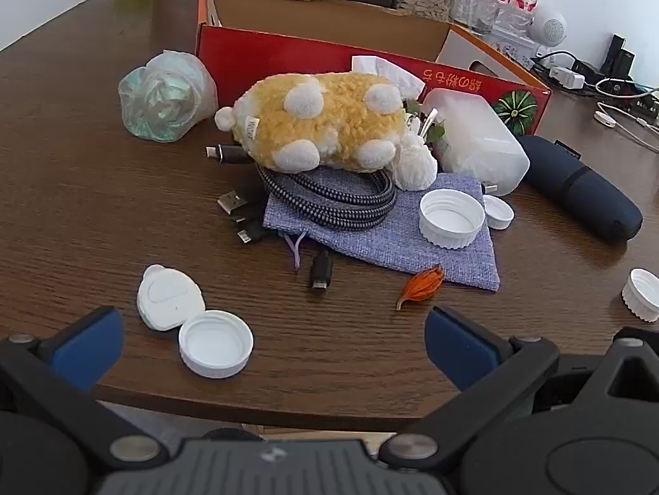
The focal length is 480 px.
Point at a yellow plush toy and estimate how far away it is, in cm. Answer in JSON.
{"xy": [291, 121], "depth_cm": 24.3}
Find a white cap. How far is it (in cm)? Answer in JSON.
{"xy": [644, 293], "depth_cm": 24.6}
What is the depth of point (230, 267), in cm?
23.5
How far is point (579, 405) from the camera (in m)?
0.061
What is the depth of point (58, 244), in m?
0.225
